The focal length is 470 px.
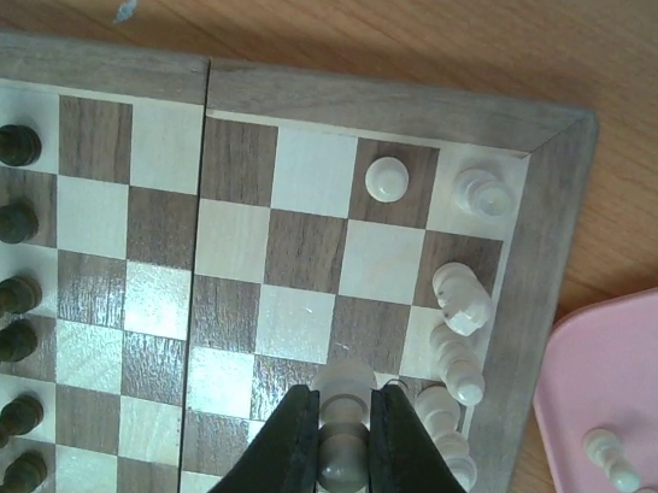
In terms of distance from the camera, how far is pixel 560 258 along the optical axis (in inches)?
6.93

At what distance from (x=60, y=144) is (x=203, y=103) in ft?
0.197

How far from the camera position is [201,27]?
0.195 metres

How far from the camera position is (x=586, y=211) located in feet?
0.639

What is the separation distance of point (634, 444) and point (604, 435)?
0.061 ft

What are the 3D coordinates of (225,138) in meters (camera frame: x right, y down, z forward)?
(-0.038, -0.041, 0.178)

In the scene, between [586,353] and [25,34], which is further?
[586,353]

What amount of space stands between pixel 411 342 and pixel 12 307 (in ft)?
0.525

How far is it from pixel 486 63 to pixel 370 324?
11.5 cm

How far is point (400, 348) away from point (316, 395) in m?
0.110

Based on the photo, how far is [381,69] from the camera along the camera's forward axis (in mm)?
191

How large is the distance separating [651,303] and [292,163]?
0.537 feet

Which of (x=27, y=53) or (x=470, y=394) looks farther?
(x=27, y=53)

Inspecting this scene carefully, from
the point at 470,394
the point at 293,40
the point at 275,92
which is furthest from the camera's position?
the point at 293,40

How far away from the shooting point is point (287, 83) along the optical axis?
0.561ft

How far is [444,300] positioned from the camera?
160mm

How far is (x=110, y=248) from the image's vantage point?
19.2 cm

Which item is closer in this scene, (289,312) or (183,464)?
(289,312)

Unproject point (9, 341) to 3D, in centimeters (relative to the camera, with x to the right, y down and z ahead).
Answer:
(-13.2, 3.9, 19.6)

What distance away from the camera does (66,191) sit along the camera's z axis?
18.9 centimetres

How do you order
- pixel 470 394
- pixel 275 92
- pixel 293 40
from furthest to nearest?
1. pixel 293 40
2. pixel 275 92
3. pixel 470 394

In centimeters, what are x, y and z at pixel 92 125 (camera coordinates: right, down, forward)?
(-9.1, -4.6, 18.2)

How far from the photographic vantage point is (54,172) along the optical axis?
0.618 ft
